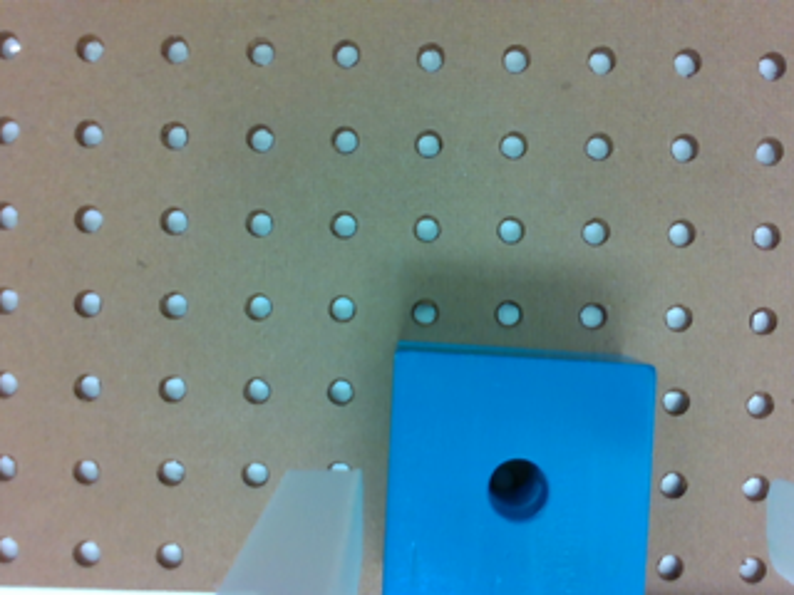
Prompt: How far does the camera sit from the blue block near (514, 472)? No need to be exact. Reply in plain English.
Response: Measured from the camera, the blue block near (514, 472) is 0.22 metres away.

